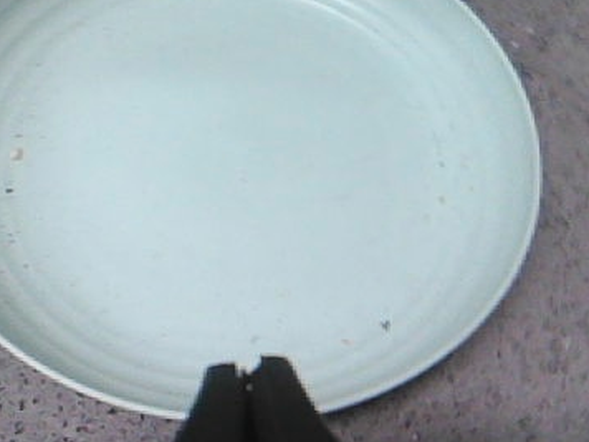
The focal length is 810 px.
Operator: Find the distance between the spot at pixel (344, 308) and the camera.
Robot: 25.8 centimetres
Operator: How far away does the plate @ (217, 154) sit from the point where this was shot?
Robot: 28.0 centimetres
Operator: What's the depth of the spot at pixel (543, 396) in this frame?
Robot: 25.6 centimetres
Operator: how far away is the plate @ (217, 154) from the spot at pixel (397, 313)
Robot: 8.2 centimetres
Operator: Does the camera see the spot at pixel (311, 163) at a greater distance than the spot at pixel (457, 315)?
Robot: yes
Operator: Give me the direct distance from the spot at pixel (543, 396) to the spot at pixel (460, 146).
Robot: 8.9 centimetres
